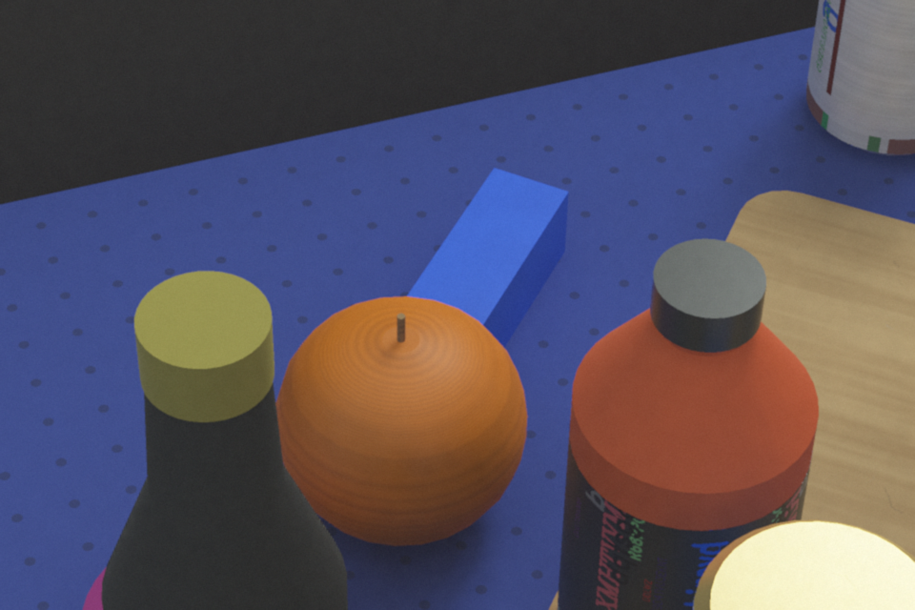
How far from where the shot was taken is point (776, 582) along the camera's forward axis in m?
0.64

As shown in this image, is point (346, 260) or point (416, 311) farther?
point (346, 260)

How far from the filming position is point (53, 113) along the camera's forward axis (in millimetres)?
1063

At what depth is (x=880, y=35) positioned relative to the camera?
0.90 meters

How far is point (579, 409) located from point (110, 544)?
0.18 metres

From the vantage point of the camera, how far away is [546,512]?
81.6 cm

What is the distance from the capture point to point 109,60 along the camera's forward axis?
3.455ft

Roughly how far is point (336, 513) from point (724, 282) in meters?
0.17

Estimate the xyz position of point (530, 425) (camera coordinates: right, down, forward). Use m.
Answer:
(0.024, 0.040, 0.842)

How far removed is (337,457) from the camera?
76.0cm

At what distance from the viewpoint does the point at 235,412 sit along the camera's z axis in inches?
21.79

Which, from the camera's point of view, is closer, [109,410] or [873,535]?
[873,535]

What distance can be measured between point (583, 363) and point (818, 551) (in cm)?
9.6

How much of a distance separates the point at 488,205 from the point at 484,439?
0.438 feet

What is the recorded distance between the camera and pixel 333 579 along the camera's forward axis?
0.61 meters

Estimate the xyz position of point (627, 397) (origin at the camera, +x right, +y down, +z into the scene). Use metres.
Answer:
(0.046, 0.025, 0.683)

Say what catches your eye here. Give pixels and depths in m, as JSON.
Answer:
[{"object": "block", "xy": [499, 253], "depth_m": 0.858}]

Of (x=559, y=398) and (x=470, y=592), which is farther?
(x=559, y=398)
